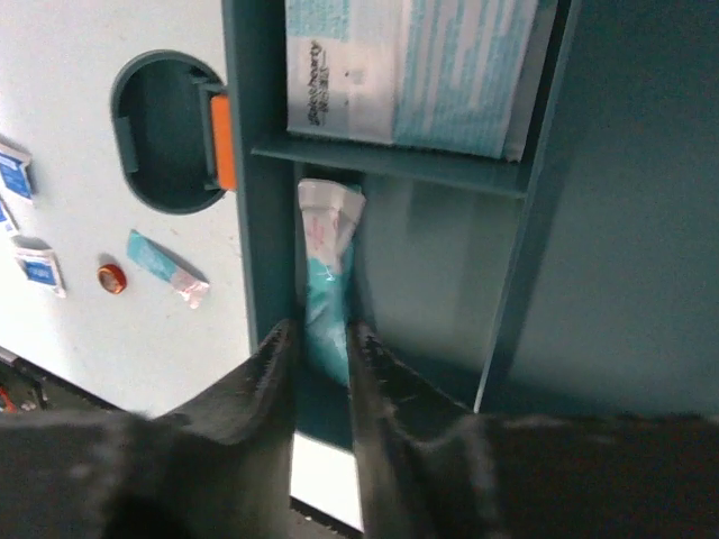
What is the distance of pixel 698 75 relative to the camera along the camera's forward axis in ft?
0.363

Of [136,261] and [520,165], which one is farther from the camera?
[136,261]

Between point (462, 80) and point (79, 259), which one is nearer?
point (462, 80)

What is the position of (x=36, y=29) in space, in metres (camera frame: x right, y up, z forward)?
(-0.210, 0.156, 0.297)

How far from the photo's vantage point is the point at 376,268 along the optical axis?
0.163 metres

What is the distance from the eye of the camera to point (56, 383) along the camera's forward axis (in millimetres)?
514

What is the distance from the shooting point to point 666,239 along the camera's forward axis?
12.9cm

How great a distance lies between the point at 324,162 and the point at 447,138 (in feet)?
0.107

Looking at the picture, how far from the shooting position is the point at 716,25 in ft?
0.346

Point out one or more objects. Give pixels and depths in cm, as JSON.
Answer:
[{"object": "teal packet", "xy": [329, 294], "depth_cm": 17.0}, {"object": "white-and-blue pack", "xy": [406, 67], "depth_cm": 12.0}]

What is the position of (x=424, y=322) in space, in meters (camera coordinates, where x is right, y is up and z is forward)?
(0.022, -0.018, 0.167)

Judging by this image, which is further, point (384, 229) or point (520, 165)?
point (384, 229)

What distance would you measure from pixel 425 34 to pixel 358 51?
0.017 m

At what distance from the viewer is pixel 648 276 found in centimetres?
13.6

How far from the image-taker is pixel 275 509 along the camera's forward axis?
10.8 cm

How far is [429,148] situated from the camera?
130 mm

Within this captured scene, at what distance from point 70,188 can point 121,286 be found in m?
0.086

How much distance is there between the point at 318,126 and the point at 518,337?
0.090 metres
